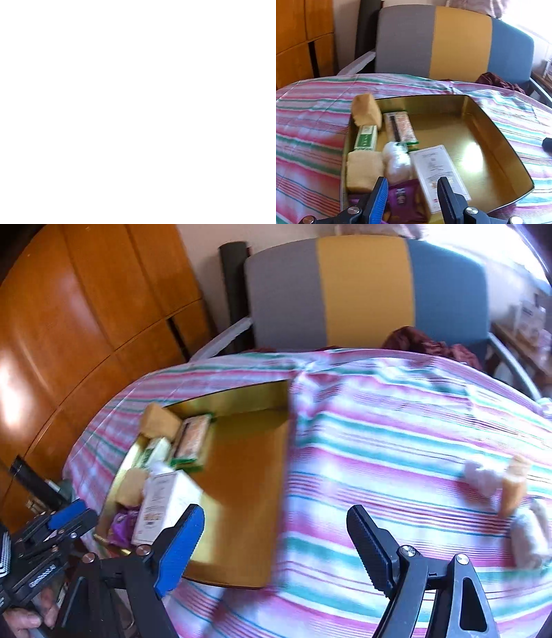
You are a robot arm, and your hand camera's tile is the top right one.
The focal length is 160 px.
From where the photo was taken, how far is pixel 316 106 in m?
0.414

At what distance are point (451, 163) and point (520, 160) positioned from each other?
12.7cm

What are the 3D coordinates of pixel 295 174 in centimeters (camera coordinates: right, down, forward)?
(-23.2, 10.9, 22.0)

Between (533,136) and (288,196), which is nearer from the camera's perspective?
(288,196)

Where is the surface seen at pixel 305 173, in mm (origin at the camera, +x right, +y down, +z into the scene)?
(-209, 107, 225)

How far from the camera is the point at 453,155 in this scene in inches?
11.16

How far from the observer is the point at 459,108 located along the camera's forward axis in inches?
15.40

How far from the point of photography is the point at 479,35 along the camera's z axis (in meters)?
0.876

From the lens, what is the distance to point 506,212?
0.593ft

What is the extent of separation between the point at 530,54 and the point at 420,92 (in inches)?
38.79

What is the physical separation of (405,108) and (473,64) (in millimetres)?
779

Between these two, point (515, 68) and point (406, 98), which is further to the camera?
point (515, 68)

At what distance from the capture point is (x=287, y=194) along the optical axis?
7.07 inches

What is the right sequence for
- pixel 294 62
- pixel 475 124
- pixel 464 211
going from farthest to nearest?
pixel 294 62 > pixel 475 124 > pixel 464 211

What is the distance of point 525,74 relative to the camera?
2.975 ft

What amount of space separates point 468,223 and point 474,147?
0.854 ft

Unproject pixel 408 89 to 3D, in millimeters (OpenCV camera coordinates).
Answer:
(-18, -71, 494)

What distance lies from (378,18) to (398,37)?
0.205 metres

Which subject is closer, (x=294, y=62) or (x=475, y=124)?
(x=475, y=124)

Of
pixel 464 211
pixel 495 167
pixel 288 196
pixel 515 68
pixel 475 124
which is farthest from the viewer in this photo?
pixel 515 68

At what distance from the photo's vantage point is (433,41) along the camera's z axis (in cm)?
93.3

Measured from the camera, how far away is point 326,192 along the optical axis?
0.661 ft

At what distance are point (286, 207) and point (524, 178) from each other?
1.336 feet
